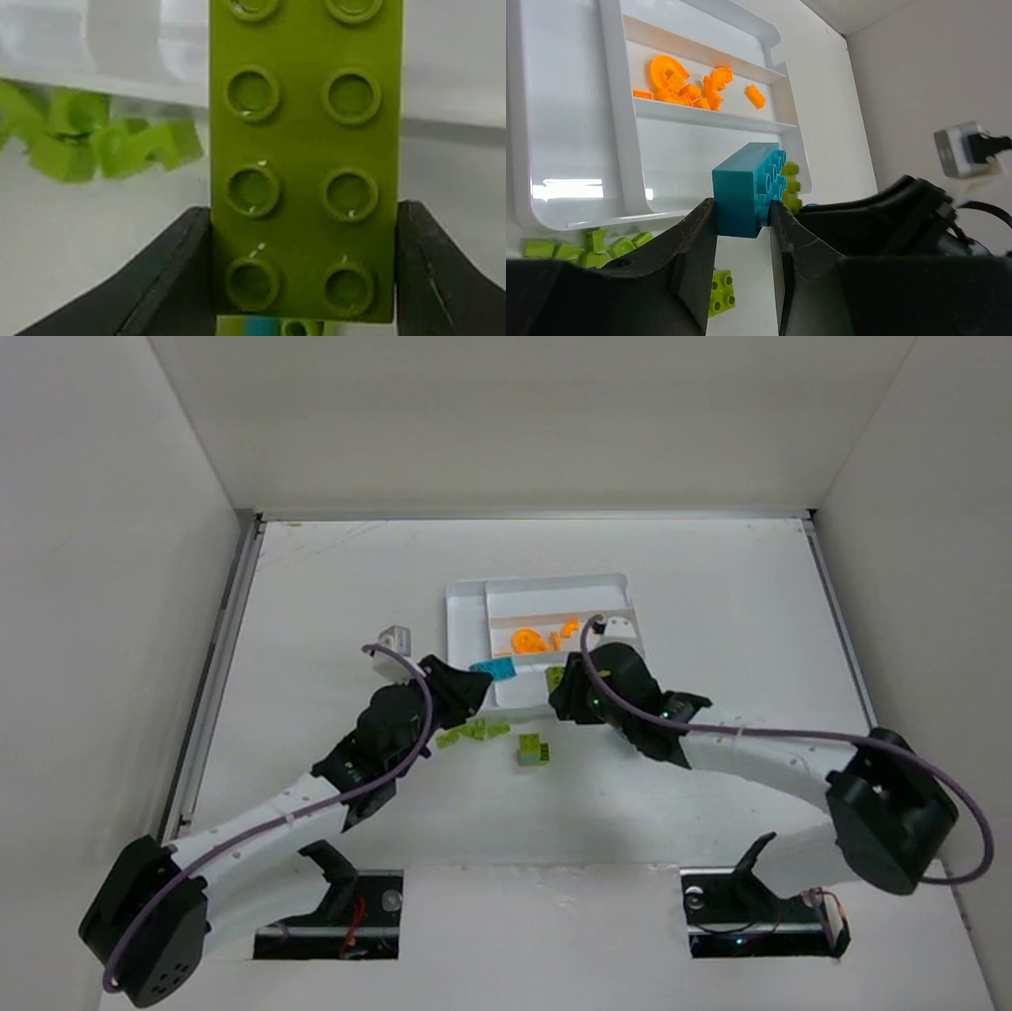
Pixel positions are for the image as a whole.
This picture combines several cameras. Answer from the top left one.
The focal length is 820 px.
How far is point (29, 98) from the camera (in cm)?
28.8
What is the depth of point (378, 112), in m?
0.132
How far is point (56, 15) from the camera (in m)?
0.289
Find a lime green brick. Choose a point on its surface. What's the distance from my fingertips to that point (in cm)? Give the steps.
Where the fingertips would meet: at (307, 222), depth ≈ 14.9 cm
Lime green brick: at (306, 91), depth ≈ 13.2 cm
Ahead = object depth − fingertip depth = 13.2 − 14.9 = -1.7 cm
Right of the fingertips ≈ 0.0 cm
Down from the fingertips ≈ -2.3 cm
Straight-line distance = √(ahead² + right² + down²) = √((-1.7)² + 0.0² + (-2.3)²) = 2.9 cm
